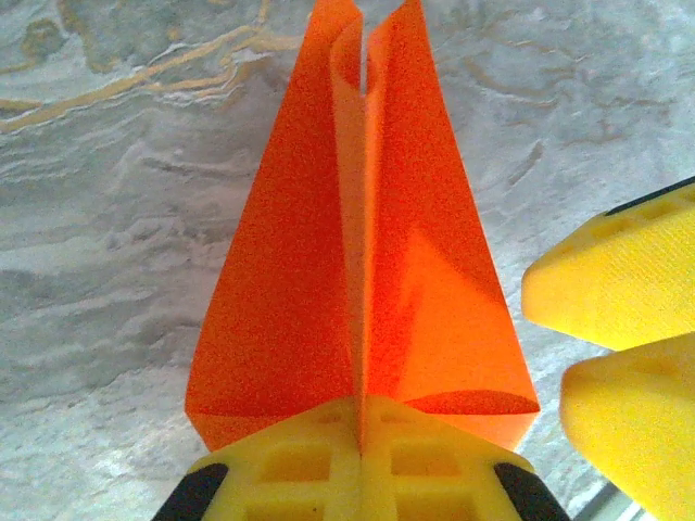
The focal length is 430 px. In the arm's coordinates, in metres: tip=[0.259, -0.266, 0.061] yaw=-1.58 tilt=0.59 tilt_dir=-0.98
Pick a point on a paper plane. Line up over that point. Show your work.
Paper plane: at (294, 282)
Spot straight below the gripper: (332, 398)
Error right in the picture ≈ -0.006 m
Error up in the picture ≈ 0.028 m
Picture right, in the arm's axes = (cos(yaw), sin(yaw)) = (cos(-1.58), sin(-1.58)) = (-0.009, -1.000)
Picture up, in the arm's axes = (-sin(yaw), cos(yaw)) = (1.000, -0.009)
Move = error right × picture right + error up × picture up = -0.006 × (-0.009, -1.000) + 0.028 × (1.000, -0.009) = (0.028, 0.006) m
New position = tip + move = (0.259, -0.266) + (0.028, 0.006) = (0.287, -0.260) m
Length of the move = √(0.028² + 0.006²) = 0.029 m
Lined up before moving (within 0.02 m)? 0.029 ≥ 0.02, so no
